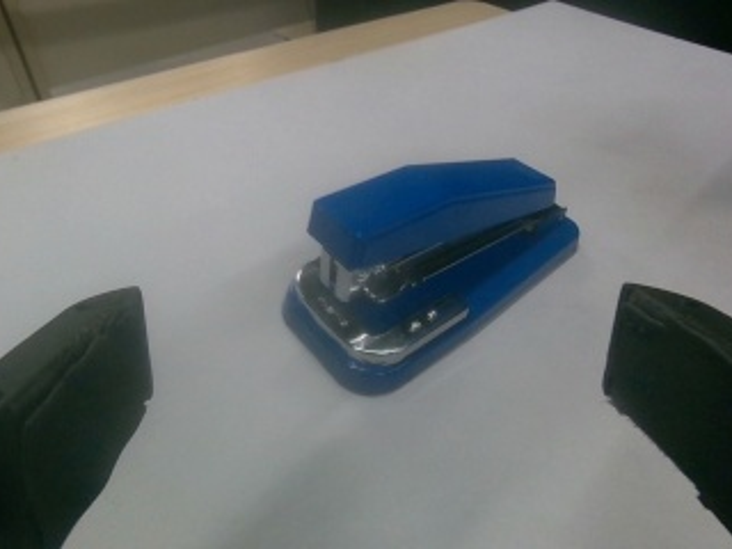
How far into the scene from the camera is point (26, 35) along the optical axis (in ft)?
3.623

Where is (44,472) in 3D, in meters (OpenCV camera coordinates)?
(-0.041, 0.025, 0.060)

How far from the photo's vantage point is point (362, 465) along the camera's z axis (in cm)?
15.2

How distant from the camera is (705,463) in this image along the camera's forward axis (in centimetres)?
7.5

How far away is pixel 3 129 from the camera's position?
308 mm

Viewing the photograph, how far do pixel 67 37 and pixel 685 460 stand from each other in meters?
1.482

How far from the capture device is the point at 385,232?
146 mm

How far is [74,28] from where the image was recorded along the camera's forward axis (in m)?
1.172

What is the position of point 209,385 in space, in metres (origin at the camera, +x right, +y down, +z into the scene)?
(-0.054, 0.038, 0.165)

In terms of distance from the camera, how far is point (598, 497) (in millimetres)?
152

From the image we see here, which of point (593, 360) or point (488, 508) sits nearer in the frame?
point (488, 508)

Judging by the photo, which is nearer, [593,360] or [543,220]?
[593,360]

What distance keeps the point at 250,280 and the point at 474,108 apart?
0.672 feet

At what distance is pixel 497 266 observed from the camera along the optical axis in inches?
8.01

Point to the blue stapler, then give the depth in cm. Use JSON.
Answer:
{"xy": [431, 264], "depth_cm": 18.1}

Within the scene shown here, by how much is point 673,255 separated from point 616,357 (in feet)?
0.578

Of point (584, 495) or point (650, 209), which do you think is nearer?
point (584, 495)

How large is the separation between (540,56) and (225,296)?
335mm
